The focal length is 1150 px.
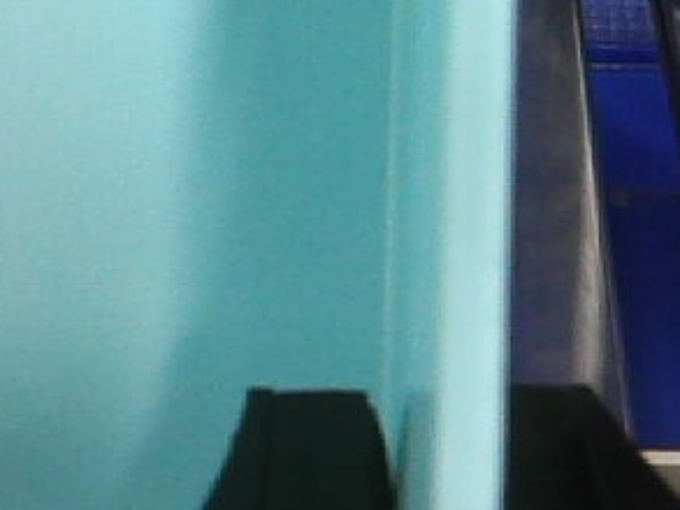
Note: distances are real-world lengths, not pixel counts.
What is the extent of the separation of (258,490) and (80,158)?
0.344ft

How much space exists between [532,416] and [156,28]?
0.363 ft

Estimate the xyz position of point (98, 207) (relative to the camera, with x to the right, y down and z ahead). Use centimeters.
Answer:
(-3.9, -0.8, 18.8)

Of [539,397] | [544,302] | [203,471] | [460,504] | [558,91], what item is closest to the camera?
[460,504]

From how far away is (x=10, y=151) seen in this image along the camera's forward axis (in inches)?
7.45

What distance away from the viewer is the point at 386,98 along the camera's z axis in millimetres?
189

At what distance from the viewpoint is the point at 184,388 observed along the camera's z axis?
18.4 cm

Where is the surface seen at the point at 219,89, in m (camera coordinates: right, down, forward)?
(-0.020, -0.027, 0.187)

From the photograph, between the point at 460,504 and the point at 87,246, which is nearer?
the point at 460,504

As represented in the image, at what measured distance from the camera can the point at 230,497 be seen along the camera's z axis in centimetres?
9.7

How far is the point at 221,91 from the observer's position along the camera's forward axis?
187 millimetres

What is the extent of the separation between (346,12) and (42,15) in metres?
0.050

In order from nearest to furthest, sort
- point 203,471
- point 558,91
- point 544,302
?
point 203,471 → point 544,302 → point 558,91

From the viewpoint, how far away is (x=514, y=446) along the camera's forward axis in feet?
0.323

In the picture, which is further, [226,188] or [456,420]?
[226,188]

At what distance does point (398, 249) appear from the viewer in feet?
0.533

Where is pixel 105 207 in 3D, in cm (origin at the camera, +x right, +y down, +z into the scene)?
(-3.8, -0.8, 18.8)

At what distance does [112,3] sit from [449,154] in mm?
109

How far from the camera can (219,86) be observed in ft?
0.613

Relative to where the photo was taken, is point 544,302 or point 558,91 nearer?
point 544,302

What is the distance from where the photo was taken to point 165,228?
187 mm
